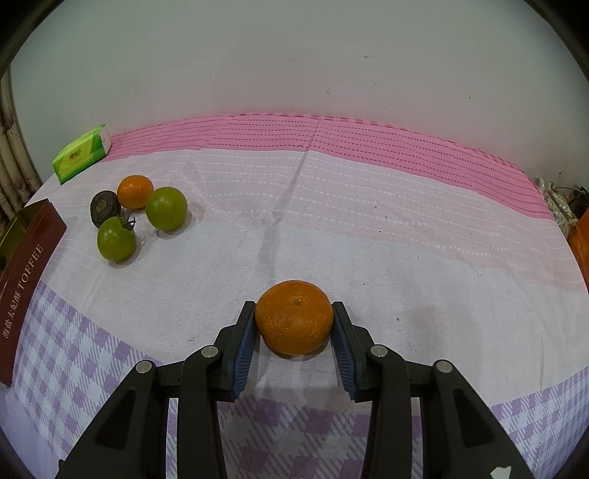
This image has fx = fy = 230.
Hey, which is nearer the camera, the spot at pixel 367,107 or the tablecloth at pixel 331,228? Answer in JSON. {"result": "tablecloth at pixel 331,228"}
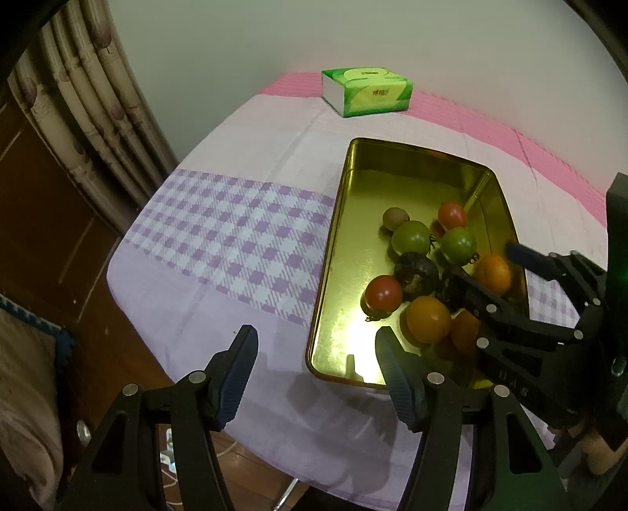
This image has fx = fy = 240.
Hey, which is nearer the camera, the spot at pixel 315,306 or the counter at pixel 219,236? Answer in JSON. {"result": "spot at pixel 315,306"}
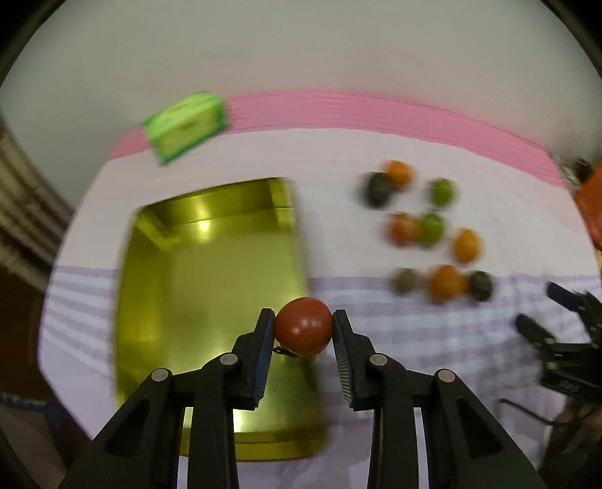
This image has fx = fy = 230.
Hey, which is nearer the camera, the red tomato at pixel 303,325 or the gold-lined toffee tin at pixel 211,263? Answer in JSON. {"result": "red tomato"}
